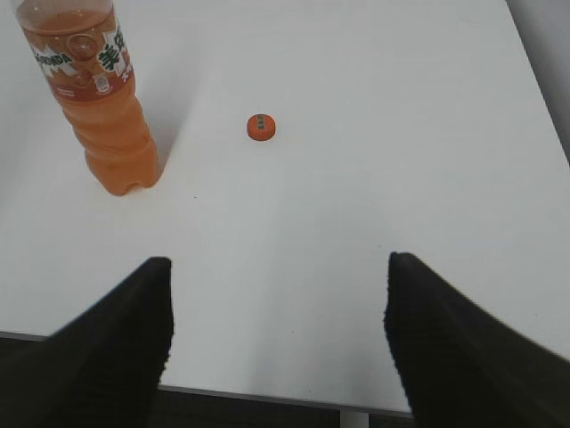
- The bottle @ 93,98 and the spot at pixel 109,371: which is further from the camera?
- That's the bottle @ 93,98.
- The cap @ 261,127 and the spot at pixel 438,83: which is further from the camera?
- That's the spot at pixel 438,83.
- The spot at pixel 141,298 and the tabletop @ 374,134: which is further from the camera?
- That's the tabletop @ 374,134.
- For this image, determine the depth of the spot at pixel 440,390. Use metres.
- Estimated at 0.087 m.
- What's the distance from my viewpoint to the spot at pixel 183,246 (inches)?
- 15.1 in.
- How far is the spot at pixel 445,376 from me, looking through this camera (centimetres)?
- 8.4 cm from the camera.
